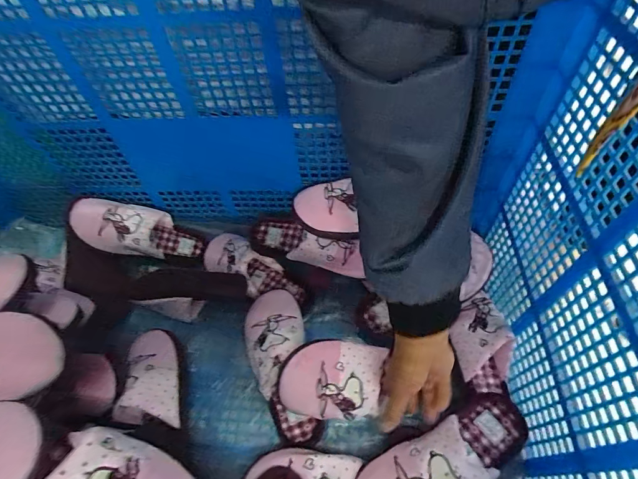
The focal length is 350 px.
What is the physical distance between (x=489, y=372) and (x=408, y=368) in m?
0.194

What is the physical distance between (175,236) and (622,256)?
2.213 feet

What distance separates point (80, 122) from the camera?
0.554 m

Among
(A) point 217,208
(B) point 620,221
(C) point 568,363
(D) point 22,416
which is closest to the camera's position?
(D) point 22,416

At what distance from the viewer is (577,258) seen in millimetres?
395

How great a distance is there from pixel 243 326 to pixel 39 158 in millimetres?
475

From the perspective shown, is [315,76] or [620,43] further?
[315,76]

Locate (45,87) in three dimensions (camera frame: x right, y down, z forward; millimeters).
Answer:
(-402, -224, 521)

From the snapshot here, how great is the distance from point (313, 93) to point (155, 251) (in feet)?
1.339

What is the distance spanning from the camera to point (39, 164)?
2.138ft

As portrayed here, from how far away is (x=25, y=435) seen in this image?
26.9 cm

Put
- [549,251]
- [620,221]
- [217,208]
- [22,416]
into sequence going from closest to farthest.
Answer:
1. [22,416]
2. [620,221]
3. [549,251]
4. [217,208]

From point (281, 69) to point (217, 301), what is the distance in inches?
15.01

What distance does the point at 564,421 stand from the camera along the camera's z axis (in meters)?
0.412

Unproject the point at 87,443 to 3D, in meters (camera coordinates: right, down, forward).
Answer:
(-0.184, 0.162, 0.281)

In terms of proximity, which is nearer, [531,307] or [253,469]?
[253,469]

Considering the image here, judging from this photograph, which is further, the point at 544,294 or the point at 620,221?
the point at 544,294

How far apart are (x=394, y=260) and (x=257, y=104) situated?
31.9cm

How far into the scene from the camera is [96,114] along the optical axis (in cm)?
55.2

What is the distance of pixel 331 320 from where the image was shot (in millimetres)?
632

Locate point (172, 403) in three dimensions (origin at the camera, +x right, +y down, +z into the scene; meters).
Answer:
(-0.211, 0.236, 0.513)

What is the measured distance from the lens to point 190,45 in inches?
17.85

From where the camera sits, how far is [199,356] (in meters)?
0.588
